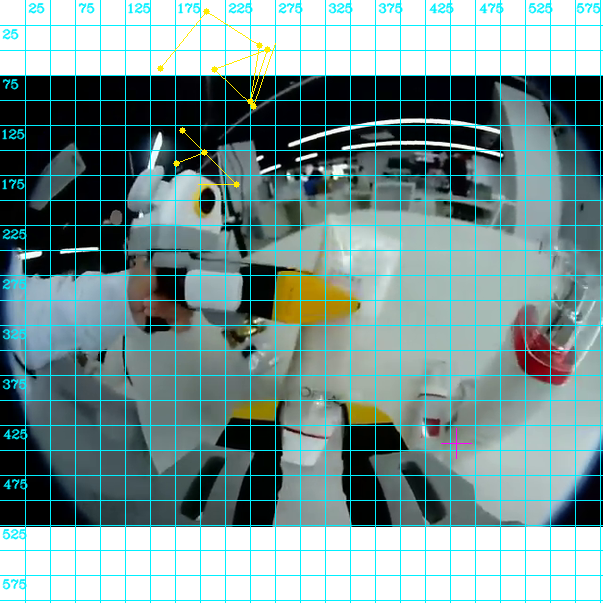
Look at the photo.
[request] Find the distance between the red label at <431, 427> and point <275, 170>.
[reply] 538.7 cm.
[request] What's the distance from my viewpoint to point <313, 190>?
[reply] 262.8 cm.
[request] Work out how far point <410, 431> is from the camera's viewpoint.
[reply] 11.8 cm.
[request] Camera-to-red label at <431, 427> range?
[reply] 11.1 cm.
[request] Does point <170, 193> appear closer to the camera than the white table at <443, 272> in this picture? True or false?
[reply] True.
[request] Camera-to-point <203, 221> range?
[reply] 13.3 cm.
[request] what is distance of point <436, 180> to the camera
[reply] 274.8 cm.
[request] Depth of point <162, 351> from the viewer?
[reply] 29.1 cm.
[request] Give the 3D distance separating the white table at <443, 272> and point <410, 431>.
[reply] 32.8 cm.
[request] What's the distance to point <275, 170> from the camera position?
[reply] 401.9 cm.
